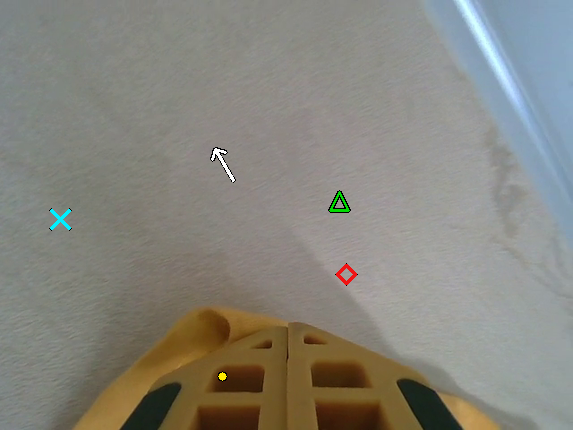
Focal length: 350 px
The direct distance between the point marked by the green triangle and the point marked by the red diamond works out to 2.8 cm.
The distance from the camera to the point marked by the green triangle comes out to 13.1 cm.
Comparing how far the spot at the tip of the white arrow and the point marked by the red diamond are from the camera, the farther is the point marked by the red diamond.
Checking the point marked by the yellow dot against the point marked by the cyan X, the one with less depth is the point marked by the yellow dot.
